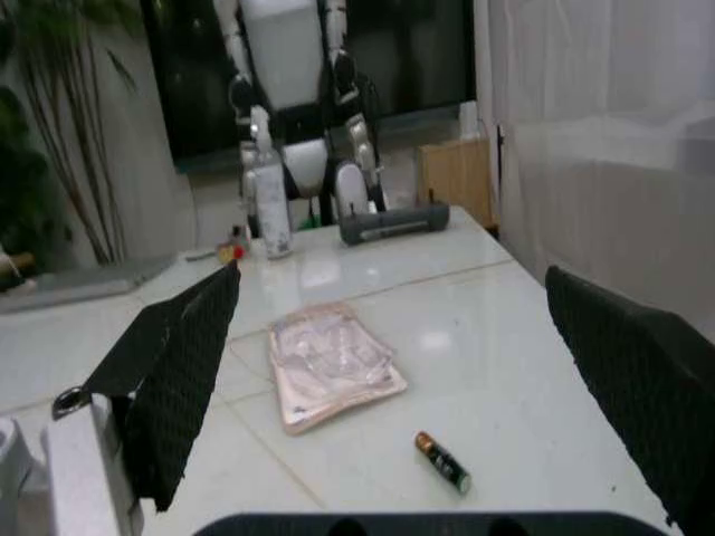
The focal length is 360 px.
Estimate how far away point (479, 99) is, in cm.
207.5
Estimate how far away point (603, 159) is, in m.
1.100
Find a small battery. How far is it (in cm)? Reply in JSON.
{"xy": [440, 458], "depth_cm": 21.3}
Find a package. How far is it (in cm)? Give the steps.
Location: (331, 367)
Opposite edges: (276, 381), (377, 340)
Apparent size = √((377 − 276)² + (381 − 340)²) = 109 px
Physical size ≈ 9.9 cm
Distance = focal length × physical size / apparent size = 360 × 9.9 / 109 = 32.7 cm
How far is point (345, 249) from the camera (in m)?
0.656
